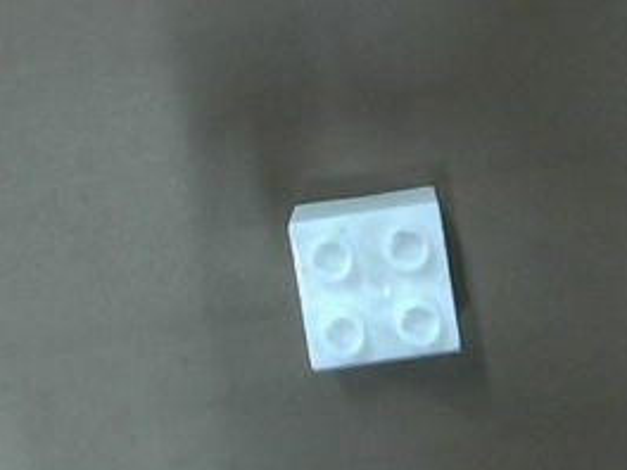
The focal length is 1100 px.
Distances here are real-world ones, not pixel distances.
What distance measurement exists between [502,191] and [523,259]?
0.054 feet

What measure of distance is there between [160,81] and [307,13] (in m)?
0.036

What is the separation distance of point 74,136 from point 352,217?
0.067 m

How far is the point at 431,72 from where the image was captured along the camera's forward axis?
239mm

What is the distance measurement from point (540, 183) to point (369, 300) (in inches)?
1.84

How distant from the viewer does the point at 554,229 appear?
9.66 inches

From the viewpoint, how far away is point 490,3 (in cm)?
23.5

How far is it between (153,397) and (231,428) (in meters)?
0.019

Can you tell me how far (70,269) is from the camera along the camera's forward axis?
10.06 inches

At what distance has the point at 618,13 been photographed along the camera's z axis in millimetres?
233

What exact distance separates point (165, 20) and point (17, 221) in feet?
0.189

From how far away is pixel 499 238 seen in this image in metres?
0.247

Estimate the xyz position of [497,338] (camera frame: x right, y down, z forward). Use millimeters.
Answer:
(42, 23, 252)

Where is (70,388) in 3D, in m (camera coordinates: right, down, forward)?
(-0.056, 0.035, 0.262)

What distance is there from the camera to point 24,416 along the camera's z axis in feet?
0.866

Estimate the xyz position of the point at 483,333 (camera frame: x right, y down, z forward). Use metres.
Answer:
(0.039, 0.022, 0.252)

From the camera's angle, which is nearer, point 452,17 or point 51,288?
point 452,17

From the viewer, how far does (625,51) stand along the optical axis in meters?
0.235

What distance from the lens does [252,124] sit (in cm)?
24.5
